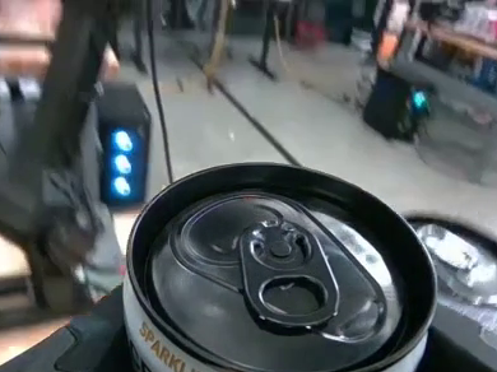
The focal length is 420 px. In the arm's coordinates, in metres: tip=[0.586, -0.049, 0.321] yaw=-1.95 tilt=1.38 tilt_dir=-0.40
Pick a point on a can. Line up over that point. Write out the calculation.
Can: at (279, 287)
Going straight down, the gripper lands at: (270, 295)
Gap right in the image ≈ -0.004 m
Gap up in the image ≈ -0.027 m
Image right, in the arm's axes = (cos(yaw), sin(yaw)) = (cos(-1.95), sin(-1.95)) = (-0.370, -0.929)
Image up, in the arm's axes = (-sin(yaw), cos(yaw)) = (0.929, -0.370)
Move = gap right × image right + gap up × image up = -0.004 × (-0.370, -0.929) + (-0.027) × (0.929, -0.370) = (-0.024, 0.014) m
Target = tip + move = (0.586, -0.049) + (-0.024, 0.014) = (0.562, -0.035) m
Distance to move = √((-0.024)² + 0.014²) = 0.028 m
Lined up to begin with (within 0.02 m)? 0.028 ≥ 0.02, so no
